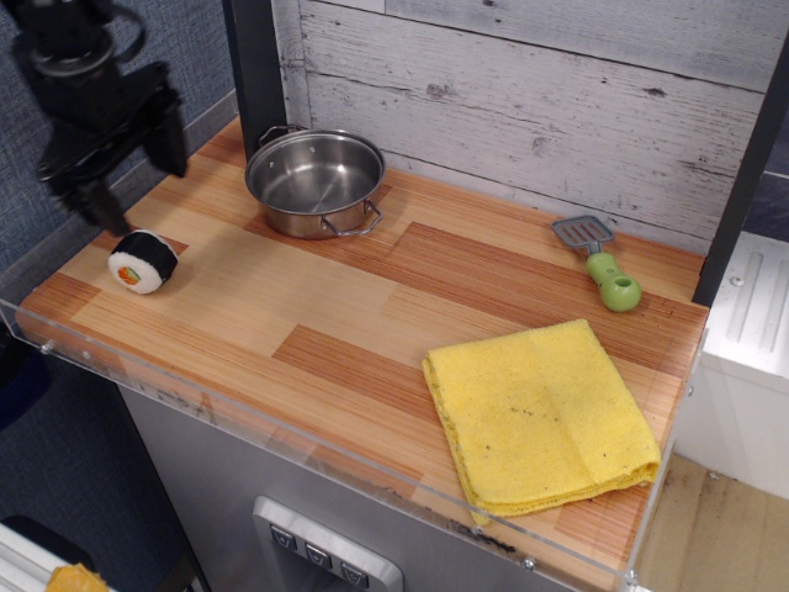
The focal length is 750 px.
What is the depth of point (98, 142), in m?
0.401
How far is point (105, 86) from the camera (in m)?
0.390
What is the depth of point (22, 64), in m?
0.386
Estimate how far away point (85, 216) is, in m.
0.442
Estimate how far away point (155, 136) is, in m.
0.459
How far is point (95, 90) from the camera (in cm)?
38.5
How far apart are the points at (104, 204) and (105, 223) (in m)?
0.015
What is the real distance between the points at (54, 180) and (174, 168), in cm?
8.9
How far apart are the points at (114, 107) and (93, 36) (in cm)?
4.5
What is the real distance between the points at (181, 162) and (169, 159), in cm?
0.8
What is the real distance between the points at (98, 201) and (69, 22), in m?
0.097
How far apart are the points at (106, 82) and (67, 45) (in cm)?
3.0
